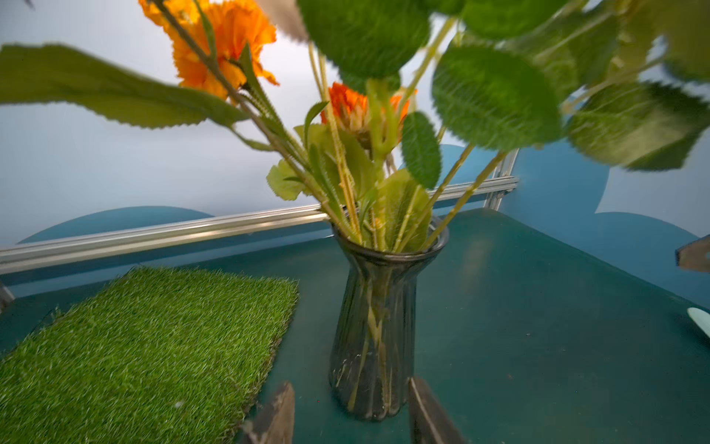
Who's closer to the camera, pixel 58,223 or pixel 173,430? Answer: Pixel 173,430
Tell me the distance from the camera to the vase at 374,327. No need to be exact. Write numbers in words. Answer: Twenty-two centimetres
depth of pixel 267,212
No need to be exact. Write numbers in words. Answer: Fifty centimetres
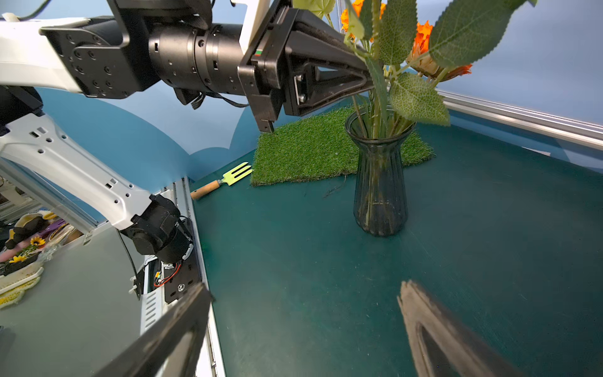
Who's closer to the camera, pixel 501,163 or pixel 152,119? Answer: Pixel 501,163
Tell me the distance from the camera to pixel 192,216. No need to be exact. Write numbers in words. Answer: Sixty centimetres
depth of pixel 296,326
No need to be exact. Write numbers in words. Answer: Thirty-four centimetres
